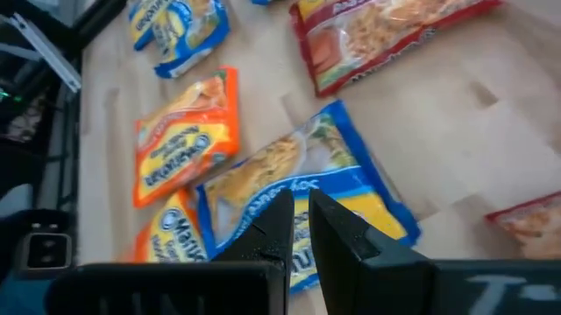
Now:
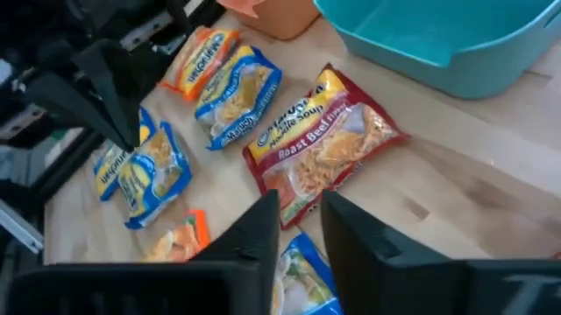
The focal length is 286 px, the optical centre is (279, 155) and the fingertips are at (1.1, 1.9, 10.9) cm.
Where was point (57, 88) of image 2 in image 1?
out of view
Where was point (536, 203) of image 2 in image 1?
out of view
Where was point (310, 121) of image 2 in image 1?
out of view
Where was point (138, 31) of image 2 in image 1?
out of view
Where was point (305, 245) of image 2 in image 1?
[338, 113]
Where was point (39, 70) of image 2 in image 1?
out of view
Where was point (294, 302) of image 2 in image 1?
[315, 161]
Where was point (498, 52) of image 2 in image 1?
out of view
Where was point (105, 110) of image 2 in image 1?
out of view
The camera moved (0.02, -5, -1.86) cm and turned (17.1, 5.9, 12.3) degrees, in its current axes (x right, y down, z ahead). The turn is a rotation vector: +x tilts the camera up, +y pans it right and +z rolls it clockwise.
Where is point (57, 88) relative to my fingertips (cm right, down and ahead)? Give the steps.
Same point in image 1: out of view, so can't triangulate
Depth ≈ 20.6 cm
Right of the camera ≈ -16.2 cm
Down from the camera ≈ -4.9 cm
From the fingertips = (right, down, depth) - fingertips = (-16.2, -4.9, 20.6) - (1.1, 1.9, 10.9) = (-17.3, -6.8, 9.7) cm
Between the fingers? no
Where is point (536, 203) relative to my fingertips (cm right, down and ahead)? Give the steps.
Same point in image 1: out of view, so can't triangulate
Depth ≈ 19.1 cm
Right of the camera ≈ 17.4 cm
Down from the camera ≈ 3.3 cm
From the fingertips = (right, down, depth) - fingertips = (17.4, 3.3, 19.1) - (1.1, 1.9, 10.9) = (16.3, 1.4, 8.2) cm
Between the fingers? no
